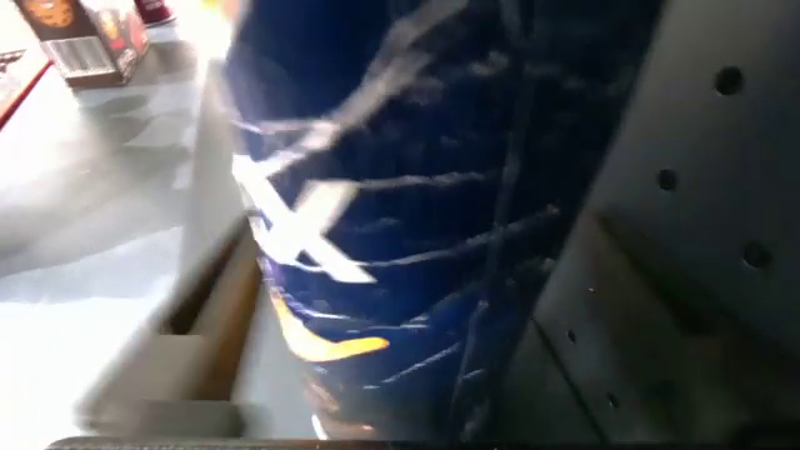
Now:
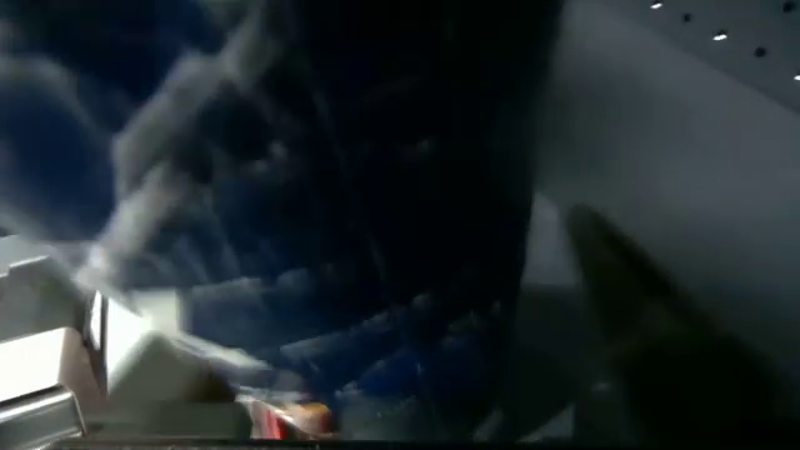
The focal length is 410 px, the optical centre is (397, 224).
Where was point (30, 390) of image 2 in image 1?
out of view
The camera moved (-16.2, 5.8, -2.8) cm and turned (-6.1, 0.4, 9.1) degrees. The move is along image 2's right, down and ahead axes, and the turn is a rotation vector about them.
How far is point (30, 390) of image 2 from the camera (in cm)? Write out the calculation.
Same point in image 1: out of view, so can't triangulate
Depth ≈ 29.5 cm
